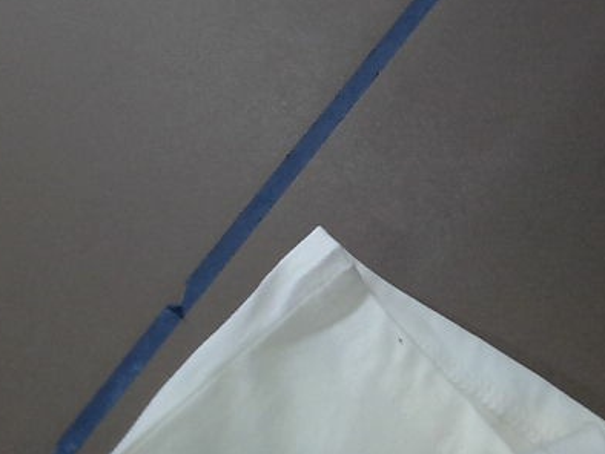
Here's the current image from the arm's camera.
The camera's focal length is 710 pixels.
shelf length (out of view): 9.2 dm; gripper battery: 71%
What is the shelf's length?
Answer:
The shelf's length is 9.2 dm.
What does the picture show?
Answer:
A corner of white fabric lies on a dark grey-brown surface beside a diagonal strip of blue tape.
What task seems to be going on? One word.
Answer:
Folding
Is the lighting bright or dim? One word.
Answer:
Dim
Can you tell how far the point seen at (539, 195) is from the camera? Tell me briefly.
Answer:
The depth of the point seen at (539, 195) is 10.1 in.
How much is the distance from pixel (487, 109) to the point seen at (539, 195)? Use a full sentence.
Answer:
The estimated distance from the point seen at (539, 195) to pixel (487, 109) is 1.7 in.
